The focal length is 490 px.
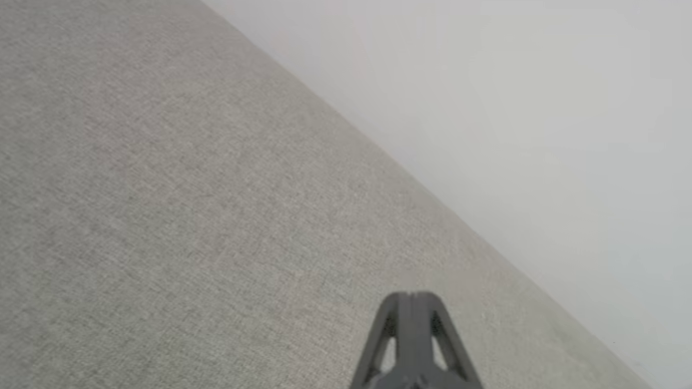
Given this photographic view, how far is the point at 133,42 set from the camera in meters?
0.334

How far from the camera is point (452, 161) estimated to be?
2.099 feet

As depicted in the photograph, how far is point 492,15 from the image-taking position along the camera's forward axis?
54.7 cm

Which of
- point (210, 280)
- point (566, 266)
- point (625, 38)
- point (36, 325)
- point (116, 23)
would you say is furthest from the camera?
point (566, 266)

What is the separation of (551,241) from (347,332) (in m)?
0.508

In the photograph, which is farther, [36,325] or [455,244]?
[455,244]

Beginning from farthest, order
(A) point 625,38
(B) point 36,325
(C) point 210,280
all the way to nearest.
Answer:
(A) point 625,38
(C) point 210,280
(B) point 36,325

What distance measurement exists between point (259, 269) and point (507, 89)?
1.438 feet

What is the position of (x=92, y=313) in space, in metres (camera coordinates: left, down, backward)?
(0.094, 0.045, -0.192)

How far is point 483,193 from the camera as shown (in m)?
0.653

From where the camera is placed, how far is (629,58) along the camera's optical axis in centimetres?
53.3

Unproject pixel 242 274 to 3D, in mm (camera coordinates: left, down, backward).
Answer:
(49, 39, -242)

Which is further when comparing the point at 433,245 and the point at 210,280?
the point at 433,245

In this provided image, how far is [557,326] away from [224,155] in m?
0.309

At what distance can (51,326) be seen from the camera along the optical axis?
0.596 feet

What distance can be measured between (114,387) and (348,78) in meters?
0.492

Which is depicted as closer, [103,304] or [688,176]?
[103,304]

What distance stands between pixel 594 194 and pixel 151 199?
0.567 meters

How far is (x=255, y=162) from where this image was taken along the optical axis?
0.314m

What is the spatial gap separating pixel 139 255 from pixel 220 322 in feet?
0.144

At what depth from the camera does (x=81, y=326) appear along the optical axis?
0.187 meters

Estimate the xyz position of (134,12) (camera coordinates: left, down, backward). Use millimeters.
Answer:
(144, -125, -365)

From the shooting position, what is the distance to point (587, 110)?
0.572m
